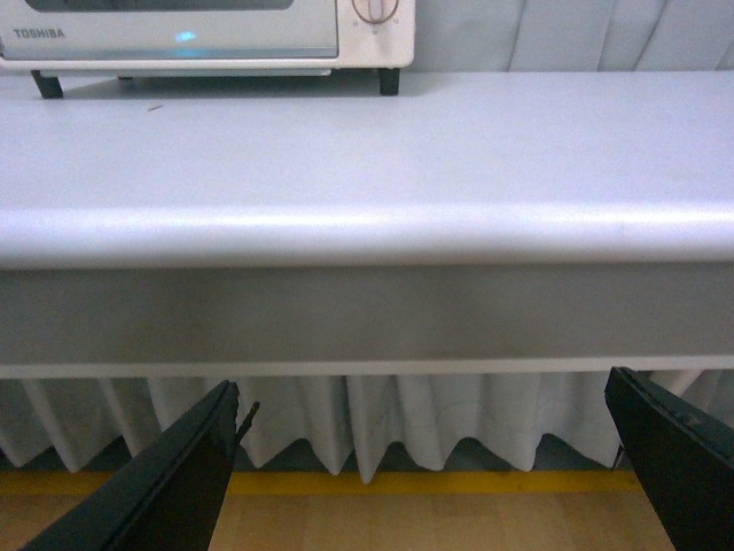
Question: Which lies at the greater depth: pixel (337, 262) or pixel (396, 77)? Answer in a sentence.
Answer: For pixel (337, 262) versus pixel (396, 77), the deeper object is pixel (396, 77).

Question: Find the distance between pixel (92, 61) and the camera. Measure in m. A rough figure will do. Answer in a sentence.
Answer: The estimated depth of pixel (92, 61) from the camera is 0.39 m.

Question: When you look at this picture and think about how far things are from the camera, which would you say is nearer, pixel (115, 527) or pixel (179, 233)? Answer in a sentence.
Answer: Looking at pixel (115, 527) and pixel (179, 233), what sits nearer the lens is pixel (115, 527).

Question: Can you tell me whether pixel (62, 227) or pixel (699, 454) is closer to the camera? Answer in a sentence.
Answer: Checking pixel (62, 227) against pixel (699, 454), the one with less depth is pixel (699, 454).

Question: how far is pixel (179, 233) from pixel (699, 454) in real life
Measure in m. A rough figure will do. Answer in a sentence.
Answer: The real-world distance between pixel (699, 454) and pixel (179, 233) is approximately 0.20 m.

